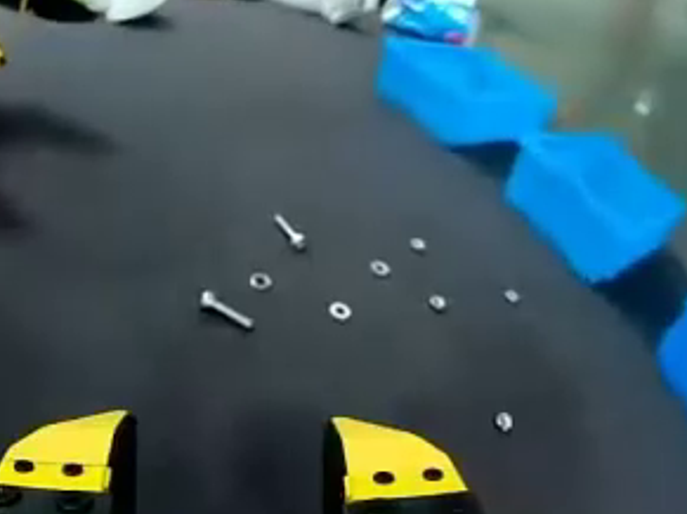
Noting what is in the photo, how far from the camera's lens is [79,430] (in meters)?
0.09

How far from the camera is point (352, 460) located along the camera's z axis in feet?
0.30

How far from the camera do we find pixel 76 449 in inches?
3.20

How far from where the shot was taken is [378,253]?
11.27 inches

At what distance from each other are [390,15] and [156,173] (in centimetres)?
55.7

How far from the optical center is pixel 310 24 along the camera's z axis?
58.8cm

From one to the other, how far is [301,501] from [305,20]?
0.59 m

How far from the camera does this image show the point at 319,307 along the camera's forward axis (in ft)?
0.79

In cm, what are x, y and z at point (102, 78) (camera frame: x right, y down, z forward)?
(-18.6, -13.8, 34.0)

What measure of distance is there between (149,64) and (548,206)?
0.34 m

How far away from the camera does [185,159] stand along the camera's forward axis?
0.29 metres

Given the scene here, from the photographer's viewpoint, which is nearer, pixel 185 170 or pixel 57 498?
pixel 57 498

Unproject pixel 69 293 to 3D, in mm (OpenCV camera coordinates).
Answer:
(-118, 19, 196)

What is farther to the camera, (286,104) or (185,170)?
(286,104)

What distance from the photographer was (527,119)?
1.560 feet

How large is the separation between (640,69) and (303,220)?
1.685ft

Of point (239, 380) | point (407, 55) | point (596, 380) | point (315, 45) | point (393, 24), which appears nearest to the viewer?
point (239, 380)

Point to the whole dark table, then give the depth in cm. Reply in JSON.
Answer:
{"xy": [88, 218], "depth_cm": 23.2}
